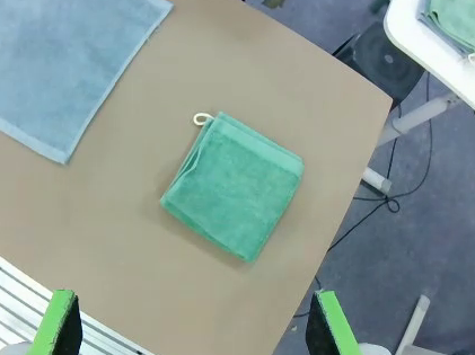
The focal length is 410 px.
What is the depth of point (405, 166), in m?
1.683
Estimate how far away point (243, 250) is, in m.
0.594
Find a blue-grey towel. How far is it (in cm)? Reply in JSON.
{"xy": [40, 51], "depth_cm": 64.0}
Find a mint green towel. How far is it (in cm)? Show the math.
Position in the image: (232, 188)
Edge pixels: (204, 236), (262, 137)
Apparent size = sqrt((262 - 204)**2 + (236 - 137)**2) = 115 px
Physical size ~ 18.0 cm
Depth = focal length * physical size / apparent size = 410 * 18.0 / 115 = 64.2 cm
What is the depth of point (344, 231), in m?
1.590
